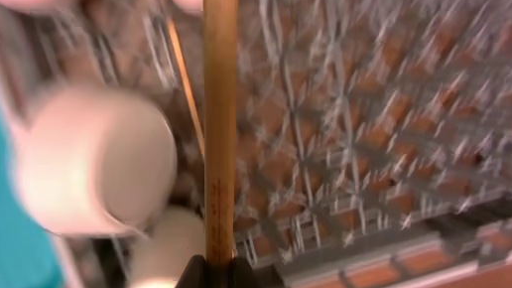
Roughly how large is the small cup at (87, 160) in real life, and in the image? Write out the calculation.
True span: about 10.9 cm
Edges: (14, 158), (176, 163)
Apparent span = sqrt((176 - 14)^2 + (163 - 158)^2) = 162 px
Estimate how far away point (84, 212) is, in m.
0.195
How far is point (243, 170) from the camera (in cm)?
32.1
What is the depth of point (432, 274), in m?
0.276
